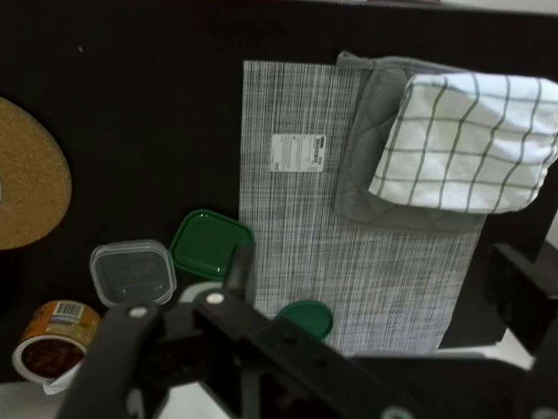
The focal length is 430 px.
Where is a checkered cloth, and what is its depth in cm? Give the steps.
Position in the image: (485, 128)
Edge pixels: (472, 212), (489, 74)
Apparent span = √((489 − 472)² + (212 − 74)²) = 139 px
Physical span ≈ 16.1 cm
Depth = focal length × physical span ÷ apparent span = 430 × 16.1 ÷ 139 = 49.8 cm
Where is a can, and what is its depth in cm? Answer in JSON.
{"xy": [56, 339], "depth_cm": 51.7}
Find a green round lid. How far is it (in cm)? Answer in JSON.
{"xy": [309, 313], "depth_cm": 60.8}
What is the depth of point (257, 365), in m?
0.092
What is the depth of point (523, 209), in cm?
56.8
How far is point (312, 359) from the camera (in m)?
0.085
